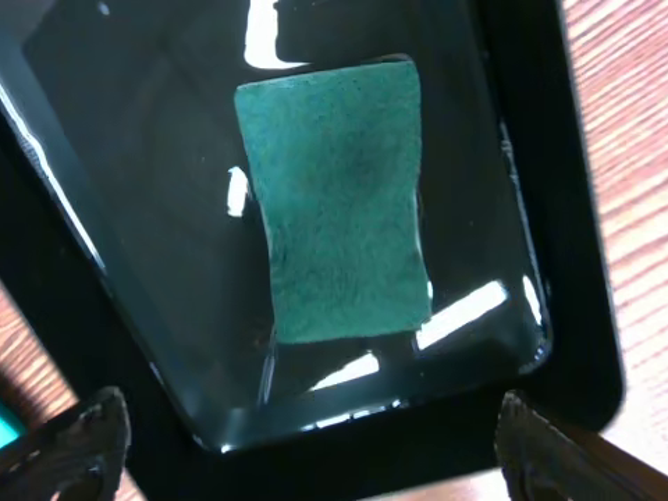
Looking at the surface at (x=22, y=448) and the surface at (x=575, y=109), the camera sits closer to the surface at (x=22, y=448).
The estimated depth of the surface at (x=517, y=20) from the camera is 0.147 metres.
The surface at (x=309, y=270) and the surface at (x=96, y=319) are 0.089 metres apart.
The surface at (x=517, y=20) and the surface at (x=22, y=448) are 0.169 metres apart.
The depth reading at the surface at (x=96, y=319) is 0.179 metres.
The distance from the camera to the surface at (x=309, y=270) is 0.187 metres.
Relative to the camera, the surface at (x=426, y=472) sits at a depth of 0.182 metres.
